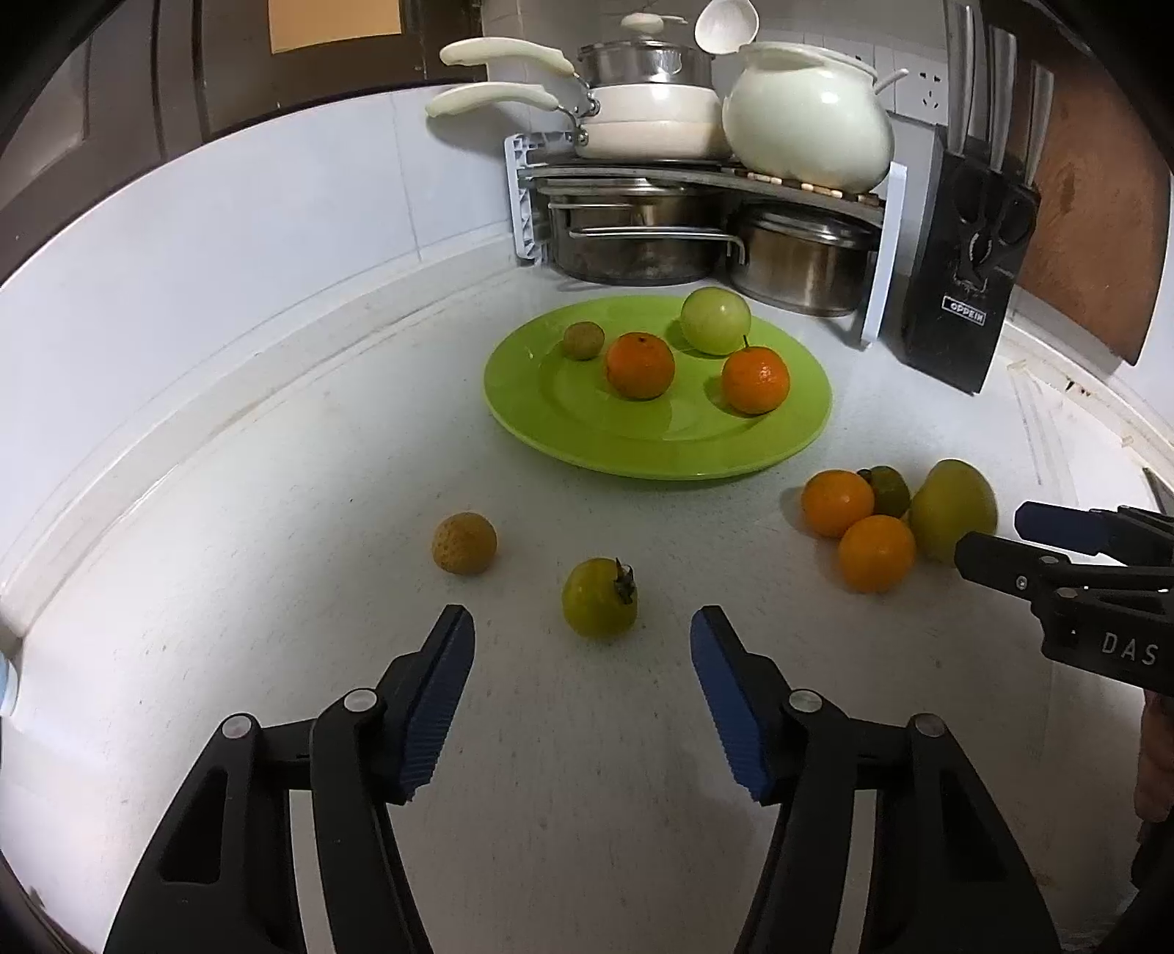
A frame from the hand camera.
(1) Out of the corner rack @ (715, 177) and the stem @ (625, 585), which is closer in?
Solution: the stem
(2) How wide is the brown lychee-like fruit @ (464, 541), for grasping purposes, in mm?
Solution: 28 mm
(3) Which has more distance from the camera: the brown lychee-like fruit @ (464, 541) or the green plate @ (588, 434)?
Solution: the green plate
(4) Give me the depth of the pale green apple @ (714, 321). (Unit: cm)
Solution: 27.7 cm
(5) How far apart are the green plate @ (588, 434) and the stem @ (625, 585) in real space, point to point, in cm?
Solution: 10.1 cm
